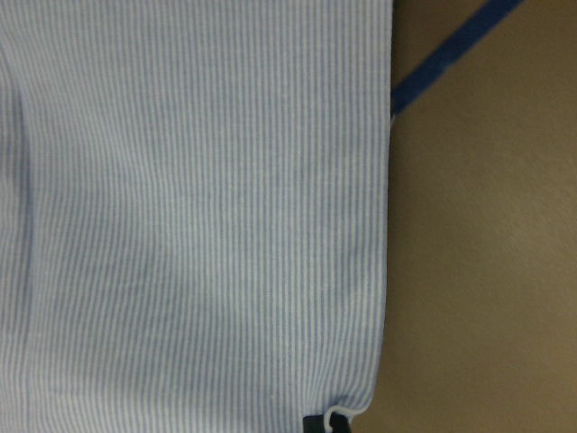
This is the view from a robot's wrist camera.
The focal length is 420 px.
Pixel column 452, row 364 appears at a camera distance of 21 centimeters.
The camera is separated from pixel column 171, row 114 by 19 centimeters.
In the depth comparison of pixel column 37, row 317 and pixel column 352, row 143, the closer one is pixel column 352, row 143.
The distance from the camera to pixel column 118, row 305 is 21 centimeters.
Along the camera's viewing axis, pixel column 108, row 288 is 21 centimeters out.
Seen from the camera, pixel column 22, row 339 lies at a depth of 21 centimeters.
